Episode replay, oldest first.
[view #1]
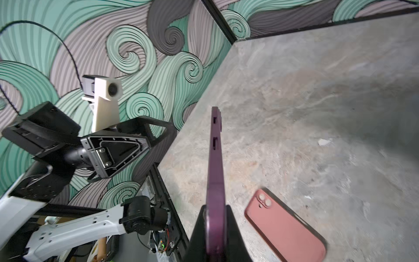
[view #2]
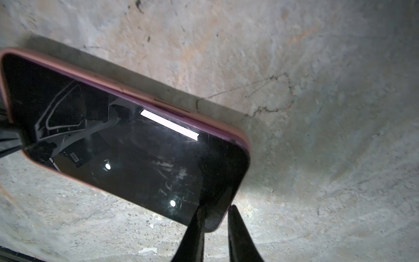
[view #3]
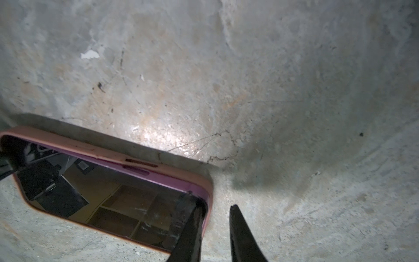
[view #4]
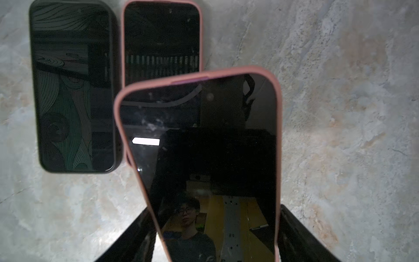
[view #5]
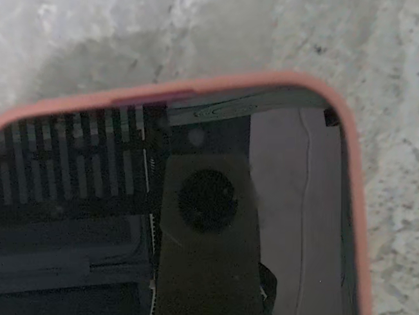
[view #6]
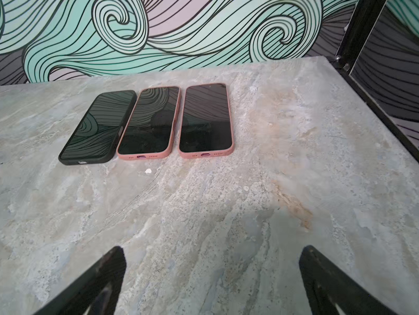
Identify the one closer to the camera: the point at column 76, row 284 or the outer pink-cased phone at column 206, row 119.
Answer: The point at column 76, row 284
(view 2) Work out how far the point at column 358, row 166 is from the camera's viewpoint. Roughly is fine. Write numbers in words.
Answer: Four inches
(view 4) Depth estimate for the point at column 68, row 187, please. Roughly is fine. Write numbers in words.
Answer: Six inches
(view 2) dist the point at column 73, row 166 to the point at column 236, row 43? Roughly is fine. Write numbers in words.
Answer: Five inches
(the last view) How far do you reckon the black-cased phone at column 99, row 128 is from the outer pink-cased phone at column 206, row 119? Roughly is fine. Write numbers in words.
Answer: Six inches
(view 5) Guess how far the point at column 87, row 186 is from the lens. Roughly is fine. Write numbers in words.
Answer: Three inches
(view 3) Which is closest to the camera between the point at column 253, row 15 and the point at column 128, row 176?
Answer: The point at column 253, row 15
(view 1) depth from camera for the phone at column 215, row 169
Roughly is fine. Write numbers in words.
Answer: Three inches
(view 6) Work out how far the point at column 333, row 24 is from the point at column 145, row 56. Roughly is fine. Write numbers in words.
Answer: Sixteen inches
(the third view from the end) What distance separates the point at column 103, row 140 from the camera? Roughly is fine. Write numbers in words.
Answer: Six inches
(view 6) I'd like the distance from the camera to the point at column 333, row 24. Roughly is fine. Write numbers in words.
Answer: Fourteen inches
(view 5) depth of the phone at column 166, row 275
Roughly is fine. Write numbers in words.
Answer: Three inches
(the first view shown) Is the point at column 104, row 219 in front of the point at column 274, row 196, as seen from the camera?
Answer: No
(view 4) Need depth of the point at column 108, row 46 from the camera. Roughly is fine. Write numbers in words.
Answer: Five inches
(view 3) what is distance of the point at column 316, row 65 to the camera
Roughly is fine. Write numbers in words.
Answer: Three inches
